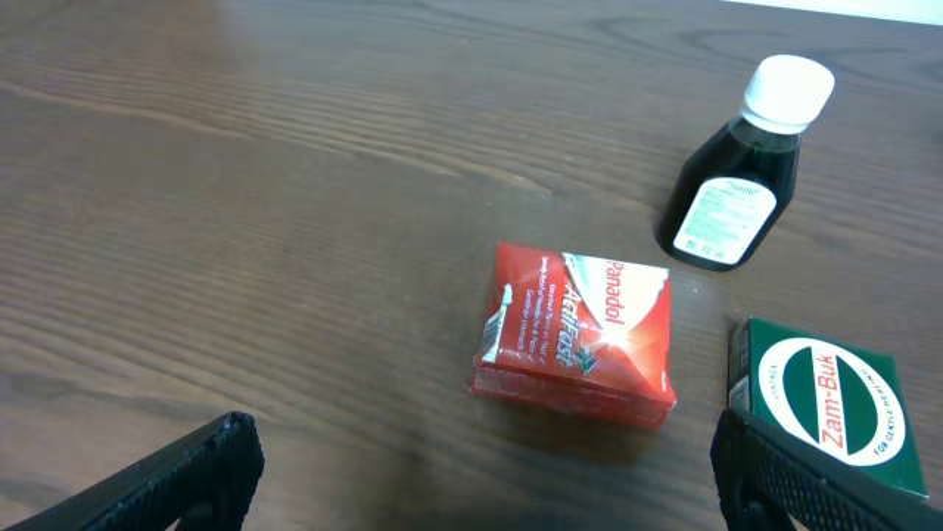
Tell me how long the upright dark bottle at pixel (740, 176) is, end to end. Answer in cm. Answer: 11.2 cm
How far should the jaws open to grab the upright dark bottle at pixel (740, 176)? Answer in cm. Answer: 4.4 cm
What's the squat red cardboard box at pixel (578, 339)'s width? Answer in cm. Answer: 8.0 cm
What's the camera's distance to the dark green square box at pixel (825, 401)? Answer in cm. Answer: 19.5 cm
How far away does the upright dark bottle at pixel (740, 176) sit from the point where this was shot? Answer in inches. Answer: 8.8 in
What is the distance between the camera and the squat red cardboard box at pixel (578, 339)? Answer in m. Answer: 0.205 m
